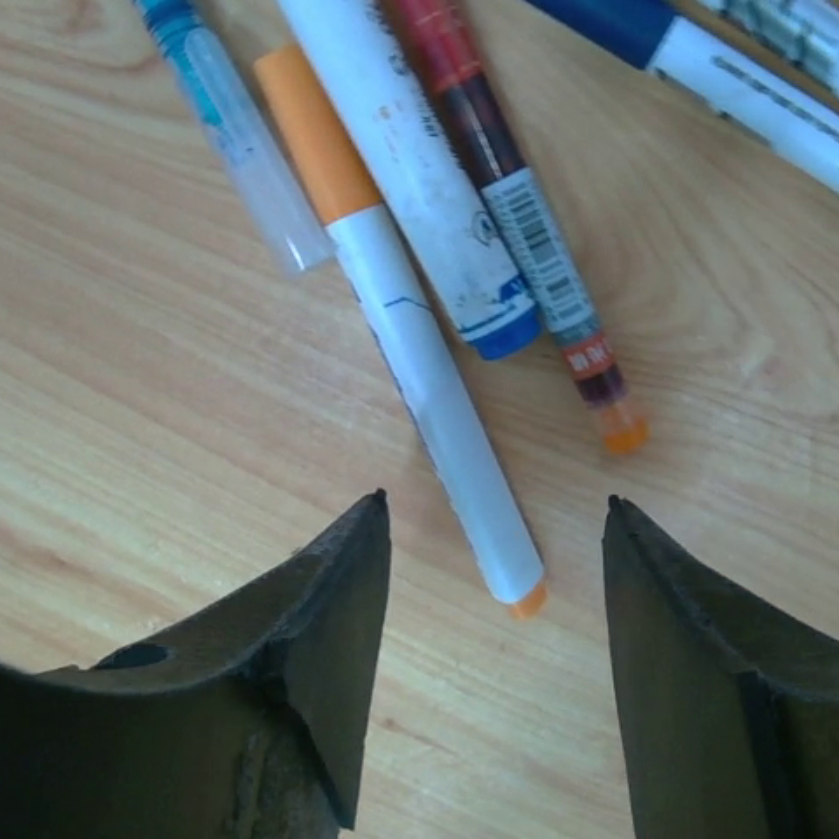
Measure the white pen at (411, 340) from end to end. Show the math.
Real size ≈ 12.5 cm
Edges: (279, 51), (535, 613)
Apparent size = sqrt((535 - 279)^2 + (613 - 51)^2) = 618 px
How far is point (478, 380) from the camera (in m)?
0.159
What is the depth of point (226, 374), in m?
0.163
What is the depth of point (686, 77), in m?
0.126
